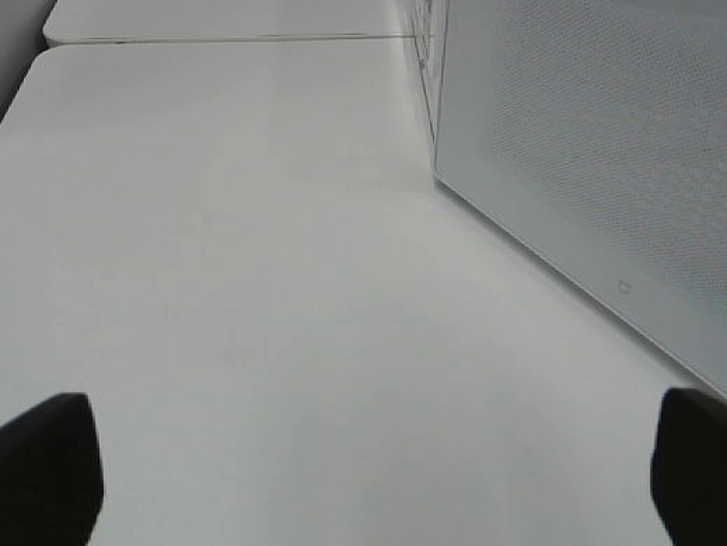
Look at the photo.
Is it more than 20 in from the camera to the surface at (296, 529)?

nope

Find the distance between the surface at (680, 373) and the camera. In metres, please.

0.417

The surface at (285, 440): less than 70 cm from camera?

yep

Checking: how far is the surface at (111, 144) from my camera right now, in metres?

0.588

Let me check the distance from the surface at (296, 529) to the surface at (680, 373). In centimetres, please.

24.3

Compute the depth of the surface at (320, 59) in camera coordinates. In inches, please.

26.3

